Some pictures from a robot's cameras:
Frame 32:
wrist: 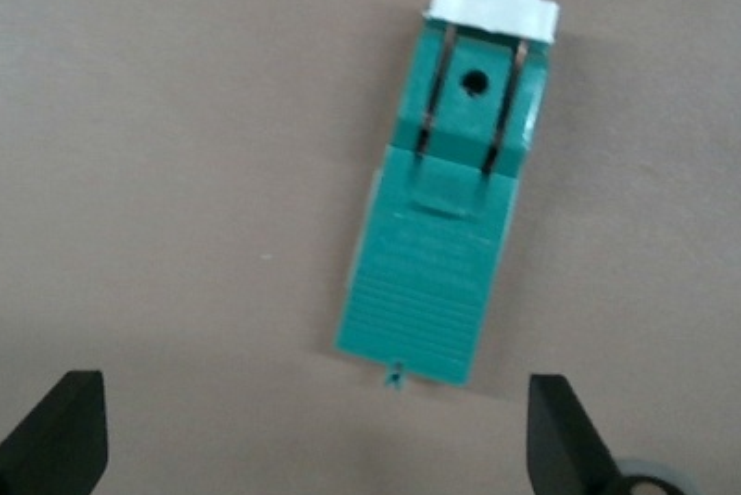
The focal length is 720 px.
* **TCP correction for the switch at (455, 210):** 0.04 m right, 0.04 m up
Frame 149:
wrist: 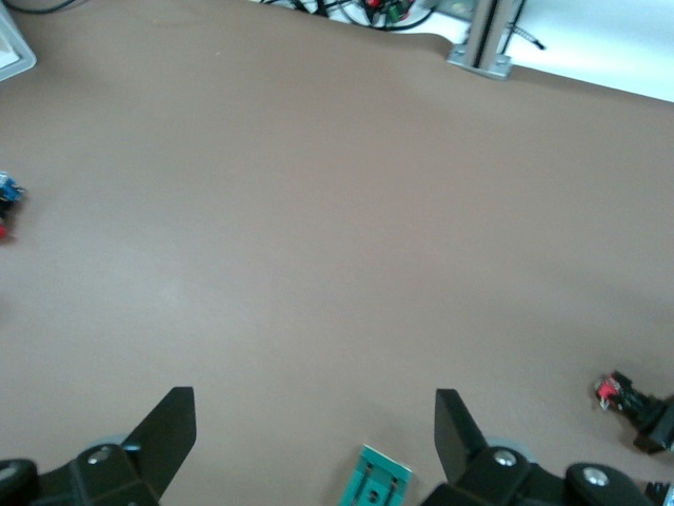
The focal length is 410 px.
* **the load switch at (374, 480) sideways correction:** 0.04 m right
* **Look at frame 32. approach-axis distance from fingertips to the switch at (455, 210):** 0.07 m
